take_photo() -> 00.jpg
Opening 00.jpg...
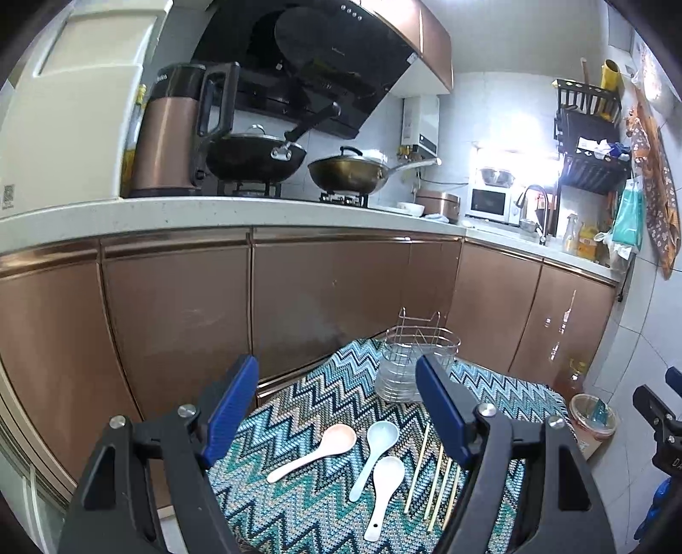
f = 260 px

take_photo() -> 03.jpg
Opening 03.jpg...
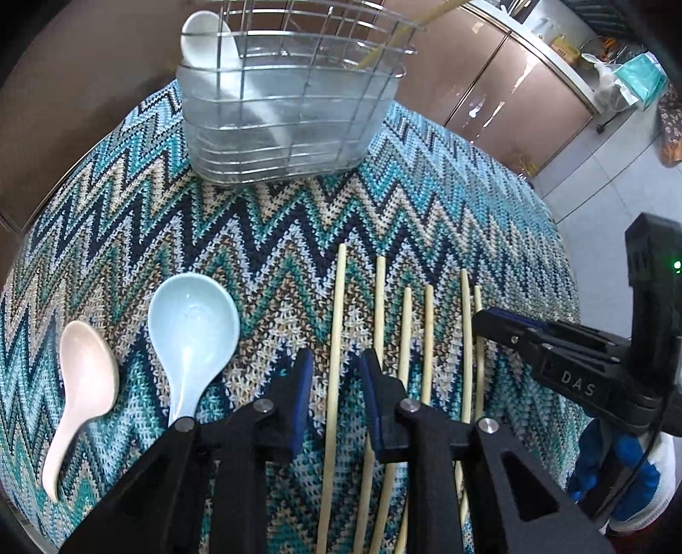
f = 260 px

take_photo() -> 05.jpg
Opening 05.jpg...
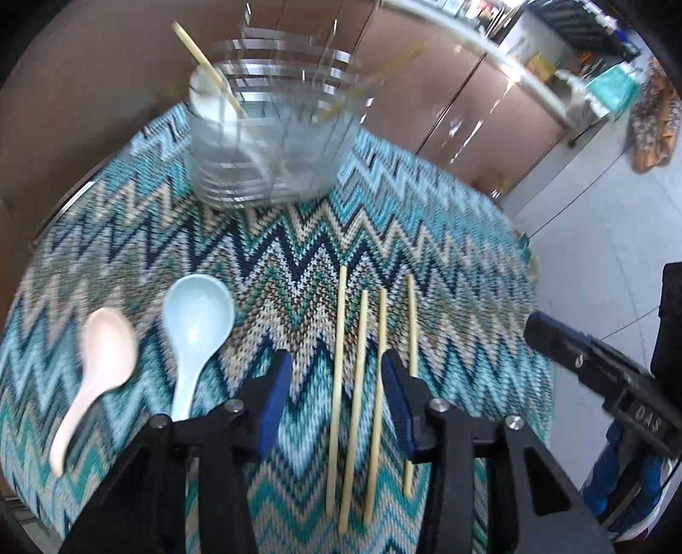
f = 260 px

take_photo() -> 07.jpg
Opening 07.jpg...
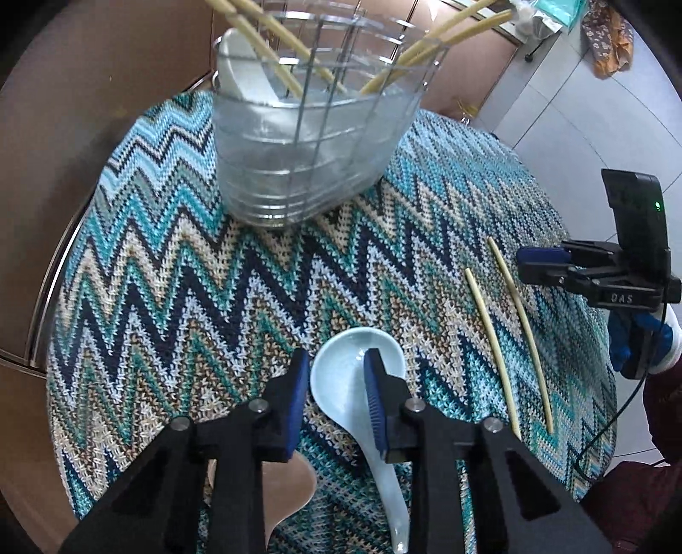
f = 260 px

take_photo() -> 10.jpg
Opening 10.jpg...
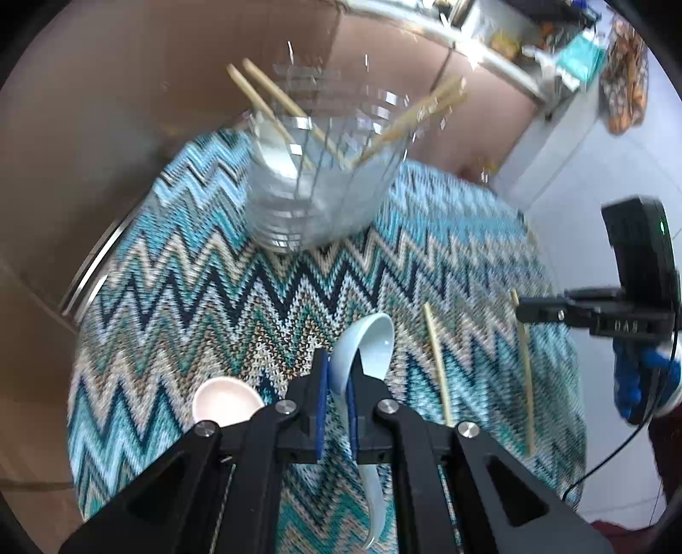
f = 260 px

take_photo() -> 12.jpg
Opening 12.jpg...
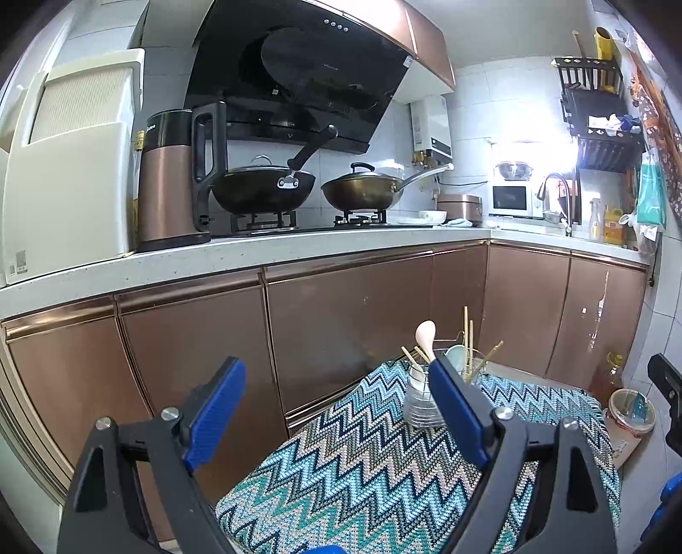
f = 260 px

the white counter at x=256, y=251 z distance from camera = 41.8 cm
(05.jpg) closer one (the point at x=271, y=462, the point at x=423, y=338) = The point at x=271, y=462
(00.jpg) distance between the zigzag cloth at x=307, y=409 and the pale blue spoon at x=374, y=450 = 14.1 cm
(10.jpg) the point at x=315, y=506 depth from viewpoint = 13.5 cm
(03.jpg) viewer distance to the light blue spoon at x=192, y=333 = 10.6 cm
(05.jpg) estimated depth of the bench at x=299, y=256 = 21.5 cm
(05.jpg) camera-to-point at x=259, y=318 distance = 18.0 cm
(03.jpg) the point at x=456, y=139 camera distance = 27.5 cm
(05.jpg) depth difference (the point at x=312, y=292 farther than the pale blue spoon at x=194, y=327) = 5.2 cm
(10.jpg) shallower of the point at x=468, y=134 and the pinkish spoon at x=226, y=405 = The pinkish spoon at x=226, y=405
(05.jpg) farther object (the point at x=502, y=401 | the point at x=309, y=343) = The point at x=502, y=401
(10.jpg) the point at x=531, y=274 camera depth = 33.3 cm
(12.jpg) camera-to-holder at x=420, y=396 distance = 40.3 cm
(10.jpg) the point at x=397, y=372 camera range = 20.6 cm
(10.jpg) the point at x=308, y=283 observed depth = 23.0 cm
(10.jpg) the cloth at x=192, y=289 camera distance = 19.7 cm
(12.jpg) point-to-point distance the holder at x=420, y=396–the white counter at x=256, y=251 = 37.1 cm
